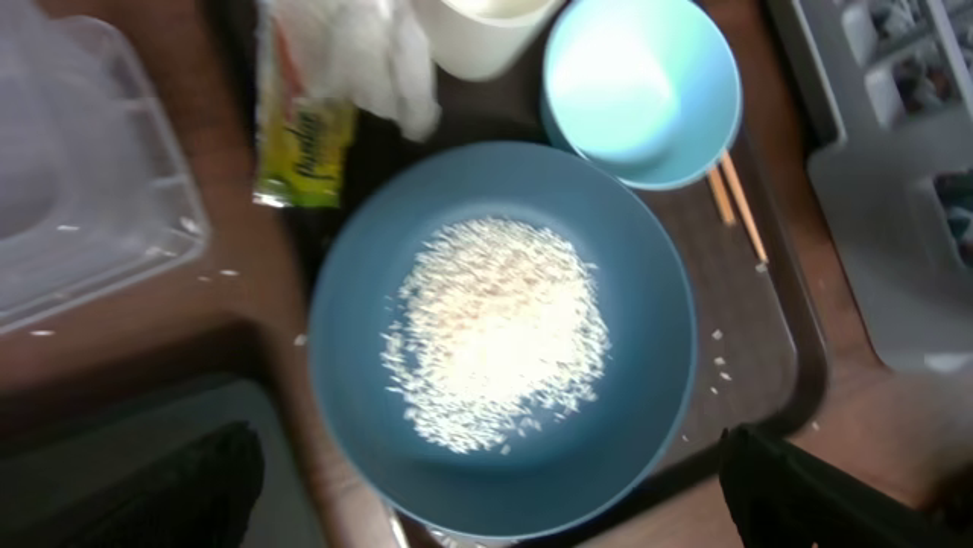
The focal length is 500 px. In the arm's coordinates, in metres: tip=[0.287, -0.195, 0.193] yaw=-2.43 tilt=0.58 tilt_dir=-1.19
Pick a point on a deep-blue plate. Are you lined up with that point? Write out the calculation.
Deep-blue plate: pixel (514, 495)
Going straight down, the gripper lands at: (416, 362)
Offset right in the picture ≈ 0.055 m
Offset up in the picture ≈ -0.073 m
Picture right, in the arm's axes = (cos(yaw), sin(yaw)) = (cos(-2.43), sin(-2.43)) = (-0.757, -0.653)
Picture up, in the arm's axes = (-sin(yaw), cos(yaw)) = (0.653, -0.757)
Move = offset right · picture right + offset up · picture up = 0.055 · (-0.757, -0.653) + (-0.073) · (0.653, -0.757) = (-0.089, 0.019) m
Goal = tip + move = (0.287, -0.195) + (-0.089, 0.019) = (0.198, -0.176) m
Length of the move = √((-0.089)² + 0.019²) = 0.091 m
Lined up (within 0.02 m)? 0.091 ≥ 0.02, so no
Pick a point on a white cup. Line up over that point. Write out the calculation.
White cup: pixel (481, 31)
Going straight down, the gripper lands at: (416, 362)
Offset right in the picture ≈ 0.021 m
Offset up in the picture ≈ 0.161 m
Picture right, in the arm's axes = (cos(yaw), sin(yaw)) = (cos(-2.43), sin(-2.43)) = (-0.757, -0.653)
Picture up, in the arm's axes = (-sin(yaw), cos(yaw)) = (0.653, -0.757)
Move = offset right · picture right + offset up · picture up = 0.021 · (-0.757, -0.653) + 0.161 · (0.653, -0.757) = (0.089, -0.136) m
Goal = tip + move = (0.287, -0.195) + (0.089, -0.136) = (0.376, -0.331) m
Length of the move = √(0.089² + (-0.136)²) = 0.163 m
Lined up before moving (within 0.02 m)? 0.163 ≥ 0.02, so no
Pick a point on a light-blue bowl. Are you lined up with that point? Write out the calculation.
Light-blue bowl: pixel (643, 96)
Going straight down, the gripper lands at: (416, 362)
Offset right in the picture ≈ 0.144 m
Offset up in the picture ≈ 0.173 m
Picture right, in the arm's axes = (cos(yaw), sin(yaw)) = (cos(-2.43), sin(-2.43)) = (-0.757, -0.653)
Picture up, in the arm's axes = (-sin(yaw), cos(yaw)) = (0.653, -0.757)
Move = offset right · picture right + offset up · picture up = 0.144 · (-0.757, -0.653) + 0.173 · (0.653, -0.757) = (0.004, -0.225) m
Goal = tip + move = (0.287, -0.195) + (0.004, -0.225) = (0.291, -0.420) m
Length of the move = √(0.004² + (-0.225)²) = 0.225 m
Lined up (within 0.02 m)? 0.225 ≥ 0.02, so no
